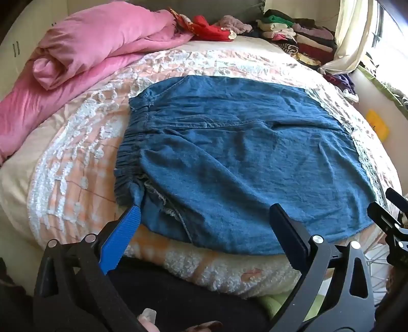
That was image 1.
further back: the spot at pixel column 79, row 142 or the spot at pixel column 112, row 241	The spot at pixel column 79, row 142.
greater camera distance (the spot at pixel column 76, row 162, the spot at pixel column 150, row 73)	The spot at pixel column 150, row 73.
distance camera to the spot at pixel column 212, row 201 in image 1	151 mm.
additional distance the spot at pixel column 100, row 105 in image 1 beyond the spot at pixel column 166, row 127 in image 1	82 mm.
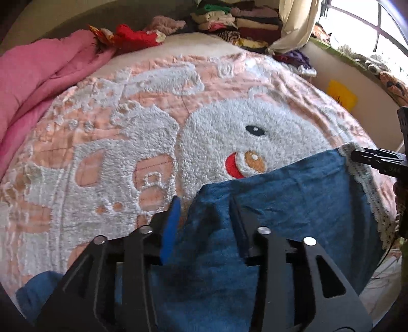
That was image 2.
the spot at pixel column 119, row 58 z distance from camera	580 mm.
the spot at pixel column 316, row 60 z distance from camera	1034 mm.
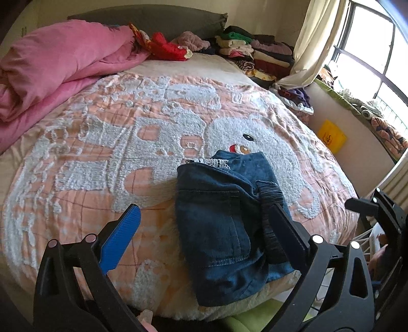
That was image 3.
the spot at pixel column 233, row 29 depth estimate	1264 mm.
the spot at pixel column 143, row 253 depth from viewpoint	165 mm.
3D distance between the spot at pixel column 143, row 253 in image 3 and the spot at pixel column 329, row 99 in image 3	2003 mm.
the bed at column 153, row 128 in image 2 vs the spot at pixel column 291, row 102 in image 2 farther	The spot at pixel column 291, row 102 in image 2.
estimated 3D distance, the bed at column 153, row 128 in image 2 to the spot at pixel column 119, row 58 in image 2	702 mm.
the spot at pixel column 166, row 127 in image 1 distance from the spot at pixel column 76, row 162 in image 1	158 mm.
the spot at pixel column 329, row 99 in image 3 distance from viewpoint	1224 mm.
